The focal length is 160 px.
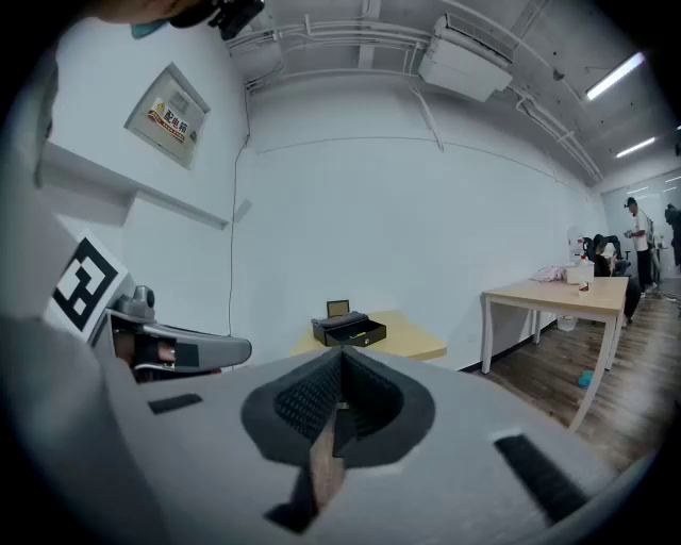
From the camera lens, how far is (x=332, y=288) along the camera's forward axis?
3.547 ft

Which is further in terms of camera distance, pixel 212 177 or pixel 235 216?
pixel 235 216

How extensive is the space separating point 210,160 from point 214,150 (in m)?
0.099

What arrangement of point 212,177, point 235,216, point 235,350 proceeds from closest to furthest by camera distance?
point 235,350 → point 212,177 → point 235,216

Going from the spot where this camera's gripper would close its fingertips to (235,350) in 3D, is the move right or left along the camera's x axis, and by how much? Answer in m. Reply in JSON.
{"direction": "left", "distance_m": 0.086}

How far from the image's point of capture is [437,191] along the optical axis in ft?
3.572

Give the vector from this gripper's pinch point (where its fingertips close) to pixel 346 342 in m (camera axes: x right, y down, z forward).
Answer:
(0.021, 0.211, 0.446)

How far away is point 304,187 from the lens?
3.634 feet

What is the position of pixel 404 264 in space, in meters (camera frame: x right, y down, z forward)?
(0.436, -0.035, 1.078)

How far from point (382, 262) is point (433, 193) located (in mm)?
699

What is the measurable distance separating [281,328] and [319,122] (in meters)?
1.727

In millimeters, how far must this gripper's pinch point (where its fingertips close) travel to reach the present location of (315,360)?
20

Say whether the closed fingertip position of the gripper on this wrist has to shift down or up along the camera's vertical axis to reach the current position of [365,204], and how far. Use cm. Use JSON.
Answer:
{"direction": "up", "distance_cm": 51.4}

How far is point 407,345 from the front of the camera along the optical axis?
1.843 feet

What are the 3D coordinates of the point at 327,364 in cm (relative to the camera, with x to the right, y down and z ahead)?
(-0.9, 5.7, 8.7)

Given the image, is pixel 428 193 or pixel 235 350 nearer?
pixel 235 350

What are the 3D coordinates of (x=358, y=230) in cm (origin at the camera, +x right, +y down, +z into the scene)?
(10.8, -27.0, 109.1)

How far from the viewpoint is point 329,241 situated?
3.583 ft

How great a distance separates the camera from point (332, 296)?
108.0 centimetres

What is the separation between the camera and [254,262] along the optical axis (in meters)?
1.096

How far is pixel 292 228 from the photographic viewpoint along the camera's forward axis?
1.100 metres

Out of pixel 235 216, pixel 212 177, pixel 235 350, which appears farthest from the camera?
pixel 235 216

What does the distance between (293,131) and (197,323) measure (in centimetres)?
162.8

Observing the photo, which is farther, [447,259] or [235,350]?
[447,259]

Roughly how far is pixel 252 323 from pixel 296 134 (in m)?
1.585

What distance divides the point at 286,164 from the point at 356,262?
96.1cm

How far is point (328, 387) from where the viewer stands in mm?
86
